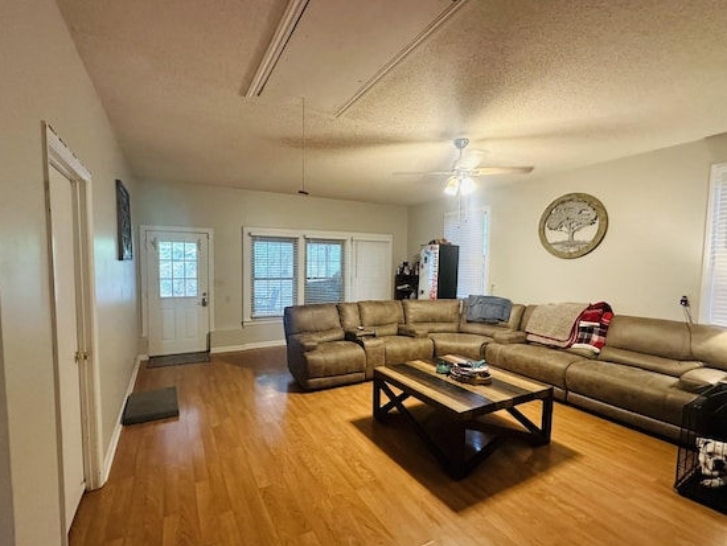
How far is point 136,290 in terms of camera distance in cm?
463

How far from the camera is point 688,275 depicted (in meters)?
3.58

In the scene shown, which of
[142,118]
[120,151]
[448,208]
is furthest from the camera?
[448,208]

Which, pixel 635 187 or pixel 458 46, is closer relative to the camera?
pixel 458 46

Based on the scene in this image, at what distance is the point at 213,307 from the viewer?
5364 millimetres

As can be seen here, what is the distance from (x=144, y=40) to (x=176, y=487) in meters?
2.62

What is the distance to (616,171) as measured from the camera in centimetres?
408

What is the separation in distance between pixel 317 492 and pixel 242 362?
3084mm

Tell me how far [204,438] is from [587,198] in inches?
192

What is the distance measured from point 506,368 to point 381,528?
2833mm

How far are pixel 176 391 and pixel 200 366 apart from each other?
944 mm

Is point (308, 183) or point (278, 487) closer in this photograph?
point (278, 487)

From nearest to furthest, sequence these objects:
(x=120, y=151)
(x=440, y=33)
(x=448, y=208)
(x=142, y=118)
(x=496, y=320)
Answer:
1. (x=440, y=33)
2. (x=142, y=118)
3. (x=120, y=151)
4. (x=496, y=320)
5. (x=448, y=208)

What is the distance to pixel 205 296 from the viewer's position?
17.4 feet

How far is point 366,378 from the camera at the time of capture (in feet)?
13.6

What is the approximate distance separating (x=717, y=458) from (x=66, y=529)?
366cm

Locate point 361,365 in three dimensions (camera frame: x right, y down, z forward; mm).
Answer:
(-45, 1129, 4073)

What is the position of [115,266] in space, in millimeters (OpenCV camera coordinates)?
(-2155, -50, 2819)

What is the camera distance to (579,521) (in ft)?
6.34

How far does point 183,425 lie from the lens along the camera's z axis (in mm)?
2873

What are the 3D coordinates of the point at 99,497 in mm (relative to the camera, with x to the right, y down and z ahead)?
(-1615, 1375, 1926)

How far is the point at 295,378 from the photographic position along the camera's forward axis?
160 inches

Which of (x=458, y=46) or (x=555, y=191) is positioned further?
(x=555, y=191)
